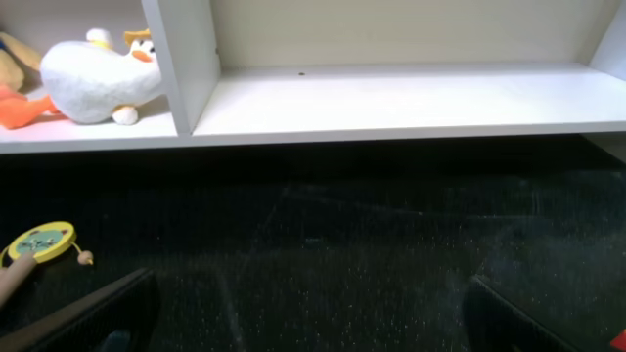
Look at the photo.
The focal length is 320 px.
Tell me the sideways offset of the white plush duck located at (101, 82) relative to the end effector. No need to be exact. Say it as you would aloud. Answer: Left one hundred ninety-three millimetres.
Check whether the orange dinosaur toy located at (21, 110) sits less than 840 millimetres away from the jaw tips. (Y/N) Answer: Y.
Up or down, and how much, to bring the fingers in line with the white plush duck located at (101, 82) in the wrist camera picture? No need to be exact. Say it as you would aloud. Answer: Up fifteen millimetres.
